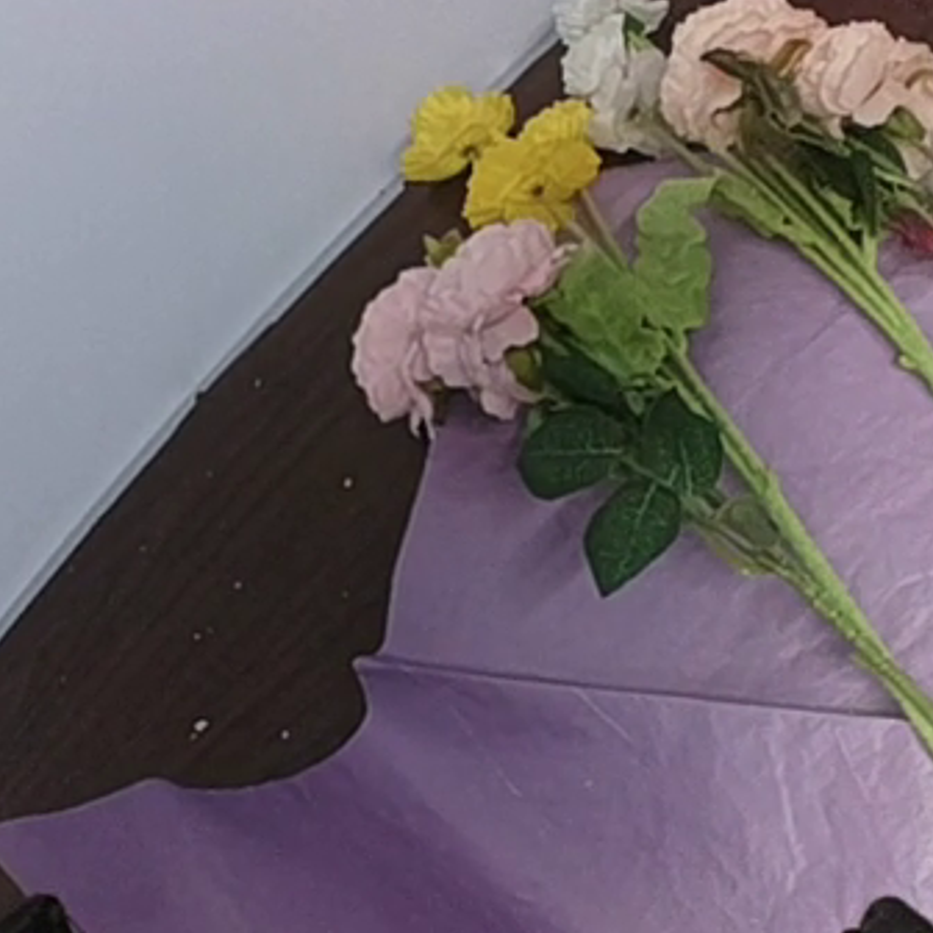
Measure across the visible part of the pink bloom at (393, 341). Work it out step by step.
Physical span: about 6.1 cm
Edges: (391, 419), (396, 280)
Apparent span = sqrt((396 - 391)^2 + (419 - 280)^2) = 139 px
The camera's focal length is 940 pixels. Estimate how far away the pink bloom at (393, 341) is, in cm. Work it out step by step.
Distance from the camera = focal length * physical span / apparent span = 940 * 6.1 / 139 = 41.3 cm
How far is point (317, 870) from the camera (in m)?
0.240
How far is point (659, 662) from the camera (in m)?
0.327
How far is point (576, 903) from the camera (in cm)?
30.0
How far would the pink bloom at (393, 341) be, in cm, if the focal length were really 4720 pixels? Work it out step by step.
Distance from the camera = focal length * physical span / apparent span = 4720 * 6.1 / 139 = 207.1 cm
